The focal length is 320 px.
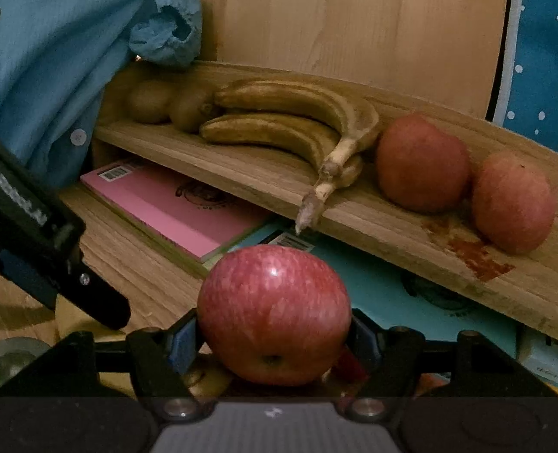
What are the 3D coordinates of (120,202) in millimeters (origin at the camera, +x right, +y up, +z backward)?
(-147, 23, -273)

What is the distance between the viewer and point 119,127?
31.3 cm

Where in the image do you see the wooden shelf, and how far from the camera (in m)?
[253, 170], 0.234 m

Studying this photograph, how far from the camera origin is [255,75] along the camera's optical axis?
0.927 ft

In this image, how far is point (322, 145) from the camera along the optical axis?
8.62 inches

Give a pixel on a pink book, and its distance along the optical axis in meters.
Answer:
(181, 205), 0.277 meters

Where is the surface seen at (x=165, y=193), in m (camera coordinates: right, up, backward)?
(-0.108, 0.032, -0.292)

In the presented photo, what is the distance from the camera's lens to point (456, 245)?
172 mm

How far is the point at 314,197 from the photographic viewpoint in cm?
18.0

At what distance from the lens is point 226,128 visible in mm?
260

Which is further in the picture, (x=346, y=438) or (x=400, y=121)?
(x=400, y=121)

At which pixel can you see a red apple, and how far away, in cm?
[273,313], 10.6 cm

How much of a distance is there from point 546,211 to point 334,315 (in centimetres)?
15.2

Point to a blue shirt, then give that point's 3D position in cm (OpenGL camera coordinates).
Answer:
(55, 45), at (-21.8, 18.1, -22.0)

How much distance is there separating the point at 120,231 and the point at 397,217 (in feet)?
0.744

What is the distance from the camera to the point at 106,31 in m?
0.268

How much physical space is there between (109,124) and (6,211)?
297 millimetres

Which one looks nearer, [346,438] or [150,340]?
[346,438]

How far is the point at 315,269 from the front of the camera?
0.121m

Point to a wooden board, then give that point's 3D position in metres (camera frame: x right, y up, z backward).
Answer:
(349, 15), at (0.064, 0.190, -0.238)

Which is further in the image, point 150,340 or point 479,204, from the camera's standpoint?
point 479,204

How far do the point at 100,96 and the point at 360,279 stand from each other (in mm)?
321

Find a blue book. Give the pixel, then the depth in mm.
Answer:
(401, 291), 200 mm
